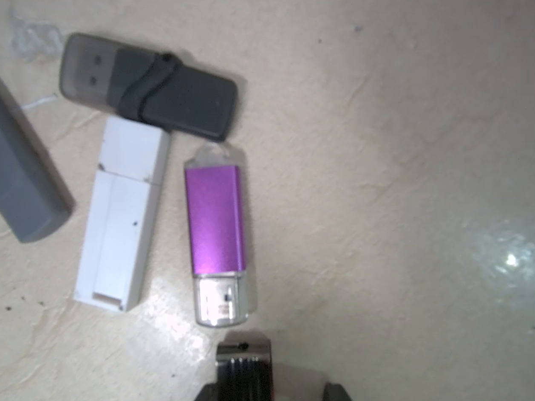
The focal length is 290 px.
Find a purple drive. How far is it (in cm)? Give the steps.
Pixel: (212, 171)
Endpoints: (190, 236), (243, 233)
Apparent size = sqrt((243 - 190)^2 + (236 - 233)^2) = 53 px
Actual size ≈ 1.7 cm
Distance = focal length * actual size / apparent size = 290 * 1.7 / 53 = 9.3 cm
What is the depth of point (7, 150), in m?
0.09
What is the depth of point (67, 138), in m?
0.10
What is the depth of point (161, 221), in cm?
9.8
